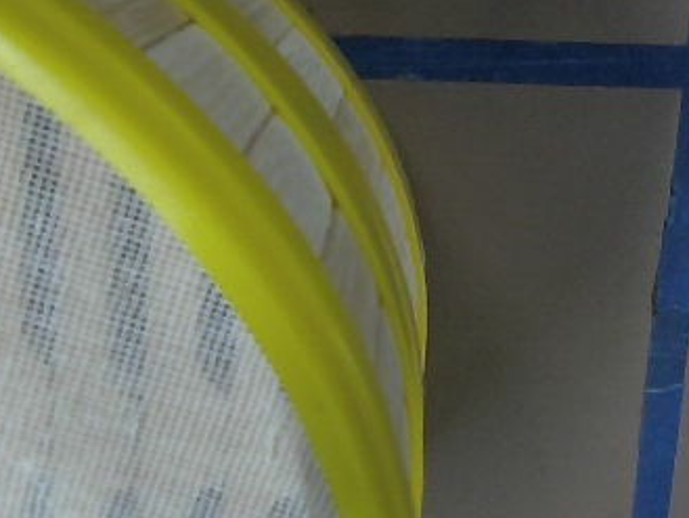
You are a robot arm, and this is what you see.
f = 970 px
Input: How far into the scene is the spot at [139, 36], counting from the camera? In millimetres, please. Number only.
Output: 117
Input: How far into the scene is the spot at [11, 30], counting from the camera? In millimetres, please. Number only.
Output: 106
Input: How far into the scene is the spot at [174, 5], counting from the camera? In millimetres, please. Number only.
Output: 134
